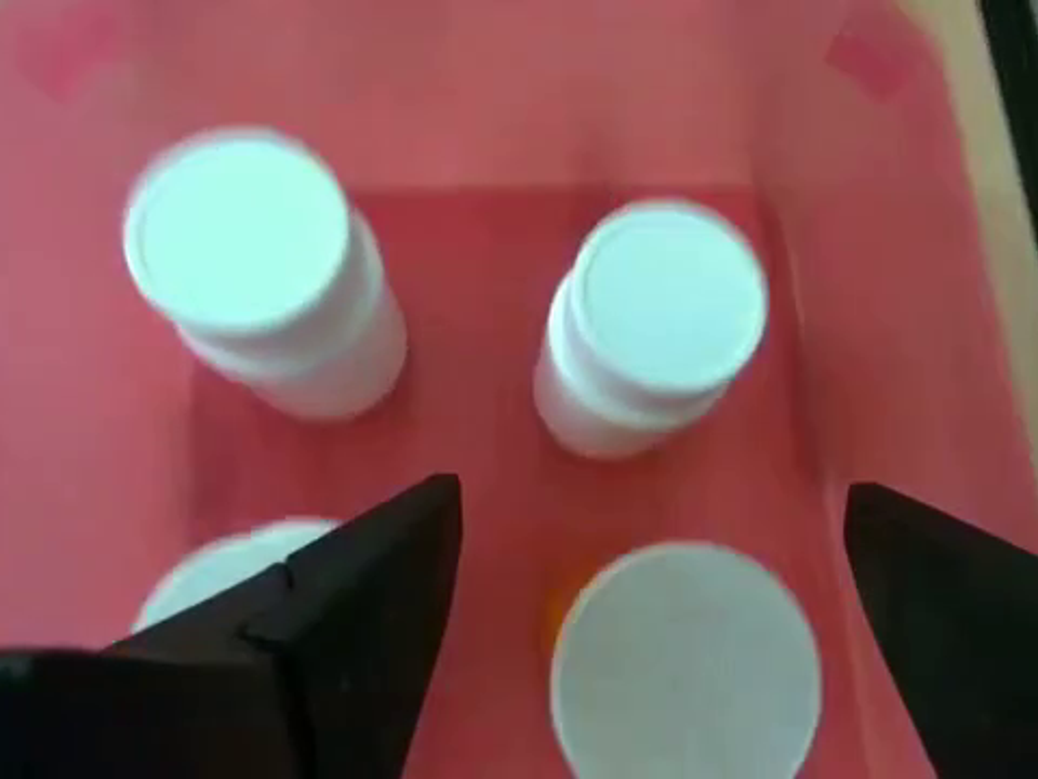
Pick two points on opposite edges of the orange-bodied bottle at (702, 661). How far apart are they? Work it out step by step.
Physical size ≈ 4.5 cm
Edges: (552, 661), (820, 661)
Apparent size = 820 - 552 = 268 px
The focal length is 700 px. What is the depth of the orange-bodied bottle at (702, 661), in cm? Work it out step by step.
Depth = focal length · physical size / apparent size = 700 · 4.5 / 268 = 11.8 cm
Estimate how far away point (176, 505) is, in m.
0.170
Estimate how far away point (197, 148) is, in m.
0.117
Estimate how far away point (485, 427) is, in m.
0.185
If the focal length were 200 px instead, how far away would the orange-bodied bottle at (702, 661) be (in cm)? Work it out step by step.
Depth = focal length · physical size / apparent size = 200 · 4.5 / 268 = 3.4 cm
